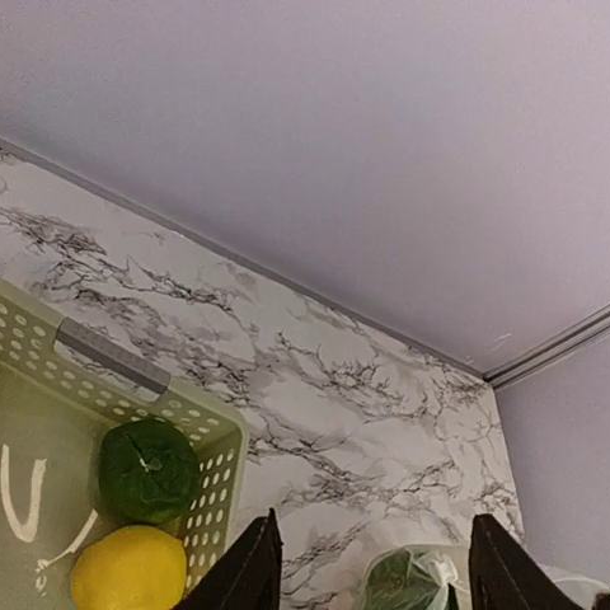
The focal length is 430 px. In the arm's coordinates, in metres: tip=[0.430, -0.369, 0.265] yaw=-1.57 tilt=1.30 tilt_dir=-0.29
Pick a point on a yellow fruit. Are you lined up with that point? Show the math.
Yellow fruit: pixel (135, 571)
Spot straight below the gripper: (139, 569)
Offset right in the image: about -0.002 m
Offset up in the image: about -0.002 m
Image right, in the arm's axes = (cos(yaw), sin(yaw)) = (cos(-1.57), sin(-1.57)) = (0.001, -1.000)
Image up, in the arm's axes = (-sin(yaw), cos(yaw)) = (1.000, 0.001)
Move = offset right * image right + offset up * image up = -0.002 * (0.001, -1.000) + (-0.002) * (1.000, 0.001) = (-0.002, 0.002) m
Target = tip + move = (0.430, -0.369) + (-0.002, 0.002) = (0.428, -0.367) m
Length of the move = sqrt((-0.002)^2 + 0.002^2) = 0.003 m
Lined up (within 0.02 m)? 0.003 < 0.02, so yes
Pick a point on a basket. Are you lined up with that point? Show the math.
Basket: pixel (29, 508)
Spot straight below the gripper: (139, 569)
Offset right in the image: about -0.071 m
Offset up in the image: about 0.020 m
Image right, in the arm's axes = (cos(yaw), sin(yaw)) = (cos(-1.57), sin(-1.57)) = (0.001, -1.000)
Image up, in the arm's axes = (-sin(yaw), cos(yaw)) = (1.000, 0.001)
Move = offset right * image right + offset up * image up = -0.071 * (0.001, -1.000) + 0.020 * (1.000, 0.001) = (0.020, 0.071) m
Target = tip + move = (0.430, -0.369) + (0.020, 0.071) = (0.450, -0.298) m
Length of the move = sqrt(0.020^2 + 0.071^2) = 0.074 m
Lined up (within 0.02 m)? 0.074 >= 0.02, so no
